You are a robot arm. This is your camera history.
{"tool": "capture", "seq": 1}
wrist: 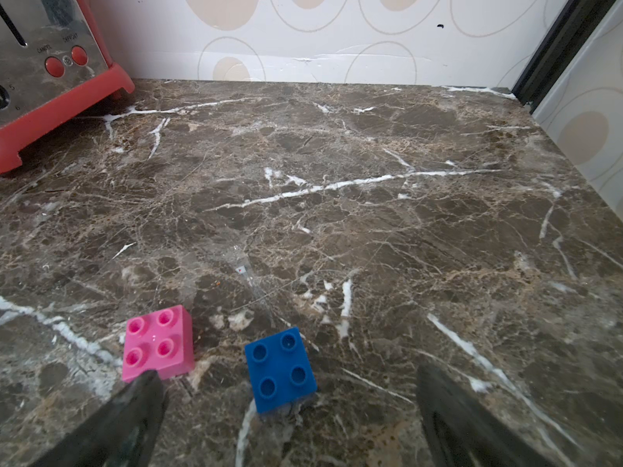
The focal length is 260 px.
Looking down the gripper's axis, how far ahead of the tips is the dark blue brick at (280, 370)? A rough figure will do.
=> About 3 cm.
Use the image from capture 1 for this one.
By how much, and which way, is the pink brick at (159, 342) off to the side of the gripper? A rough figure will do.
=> Left by 7 cm.
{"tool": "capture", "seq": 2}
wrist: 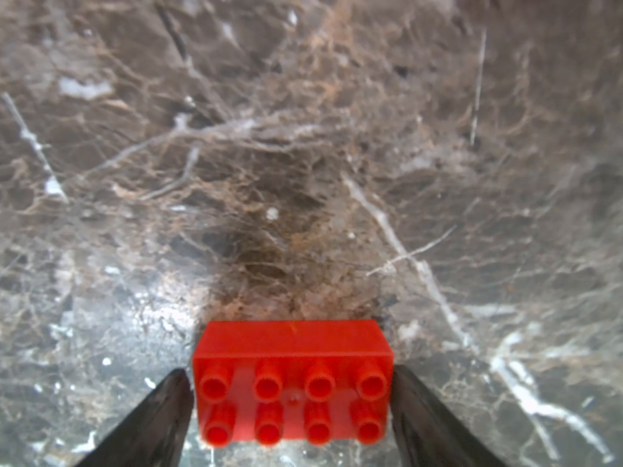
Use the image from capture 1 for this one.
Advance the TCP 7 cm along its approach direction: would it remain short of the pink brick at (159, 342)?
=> Nope.
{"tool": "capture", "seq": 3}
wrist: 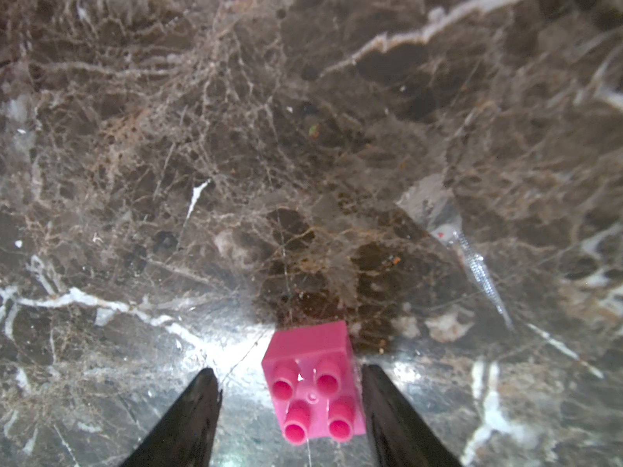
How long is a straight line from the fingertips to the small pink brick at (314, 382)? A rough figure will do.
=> About 1 cm.
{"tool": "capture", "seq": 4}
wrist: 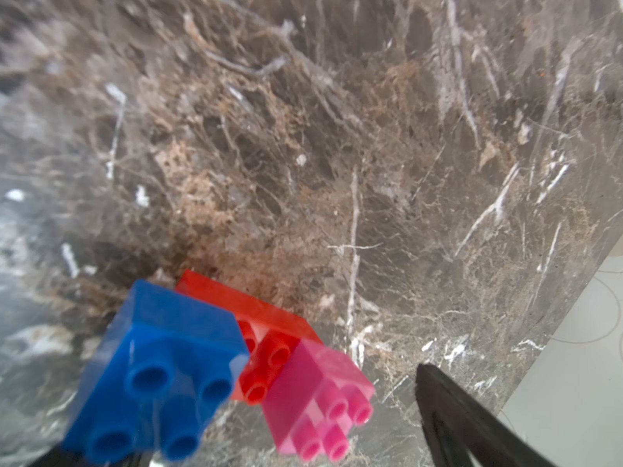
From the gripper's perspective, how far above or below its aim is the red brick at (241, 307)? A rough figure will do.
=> Up by 2 cm.
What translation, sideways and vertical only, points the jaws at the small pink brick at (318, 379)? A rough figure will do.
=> Right by 1 cm and up by 0 cm.
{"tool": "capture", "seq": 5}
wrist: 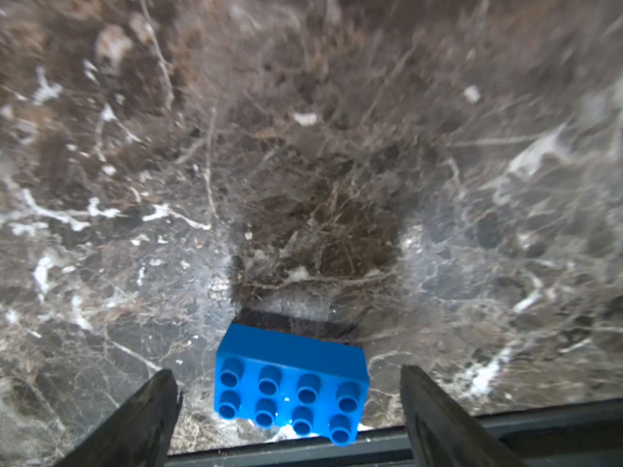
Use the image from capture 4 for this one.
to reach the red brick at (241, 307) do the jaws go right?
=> Nope.
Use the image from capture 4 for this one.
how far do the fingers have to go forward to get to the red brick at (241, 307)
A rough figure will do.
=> About 1 cm.
